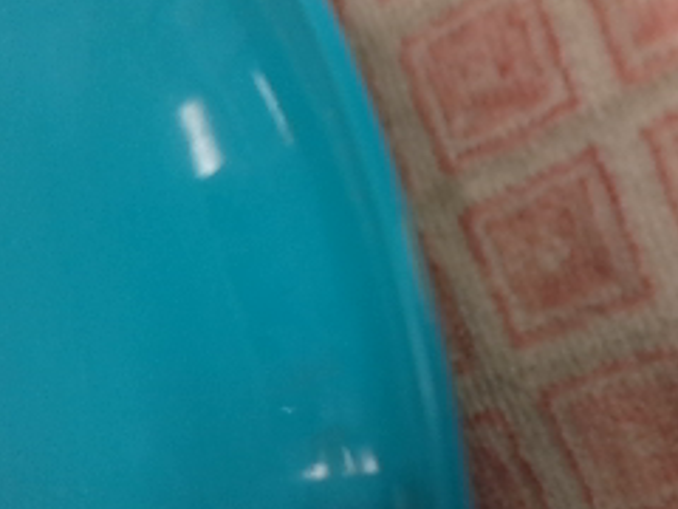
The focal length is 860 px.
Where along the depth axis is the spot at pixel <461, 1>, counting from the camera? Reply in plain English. 10 centimetres.
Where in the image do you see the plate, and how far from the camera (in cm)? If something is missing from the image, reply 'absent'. <142, 247>, 11 centimetres
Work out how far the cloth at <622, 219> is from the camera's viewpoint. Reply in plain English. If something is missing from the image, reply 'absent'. 9 centimetres.
